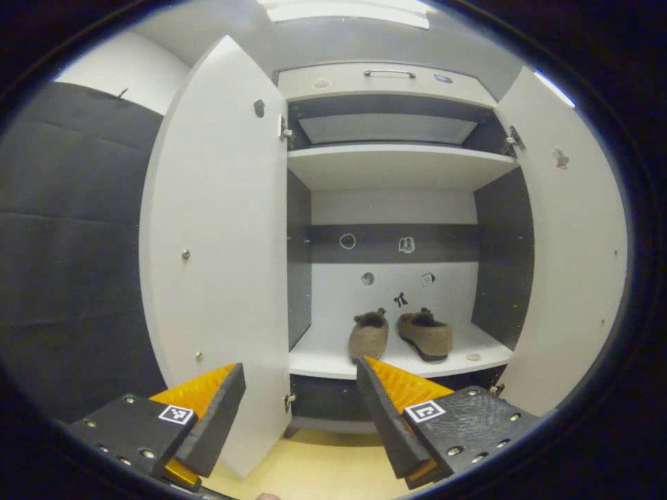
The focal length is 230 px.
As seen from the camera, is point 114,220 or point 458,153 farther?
point 114,220

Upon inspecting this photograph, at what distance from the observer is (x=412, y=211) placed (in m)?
0.654

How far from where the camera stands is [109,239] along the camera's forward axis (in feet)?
1.795

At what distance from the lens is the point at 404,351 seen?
0.483m

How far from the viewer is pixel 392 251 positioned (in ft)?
2.160

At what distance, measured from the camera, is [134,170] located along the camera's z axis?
2.155 feet

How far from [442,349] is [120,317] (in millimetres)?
1105

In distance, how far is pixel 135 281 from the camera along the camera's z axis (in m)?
0.657

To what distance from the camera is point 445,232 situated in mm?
640

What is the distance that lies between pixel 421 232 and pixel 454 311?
0.316 m

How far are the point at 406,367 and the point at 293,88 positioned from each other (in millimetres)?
762

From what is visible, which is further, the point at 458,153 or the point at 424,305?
the point at 424,305

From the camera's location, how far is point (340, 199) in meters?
0.673

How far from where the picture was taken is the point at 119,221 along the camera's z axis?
1.958 ft

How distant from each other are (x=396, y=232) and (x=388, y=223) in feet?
0.132

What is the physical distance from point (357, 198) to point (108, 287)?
3.350 ft

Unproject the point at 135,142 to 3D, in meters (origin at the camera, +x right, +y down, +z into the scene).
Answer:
(-0.928, -0.623, 0.624)

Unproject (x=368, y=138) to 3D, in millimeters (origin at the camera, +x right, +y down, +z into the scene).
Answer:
(121, -379, 589)

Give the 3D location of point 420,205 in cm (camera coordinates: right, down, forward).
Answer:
(27.7, -15.5, 65.1)

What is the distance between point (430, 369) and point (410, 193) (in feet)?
1.826
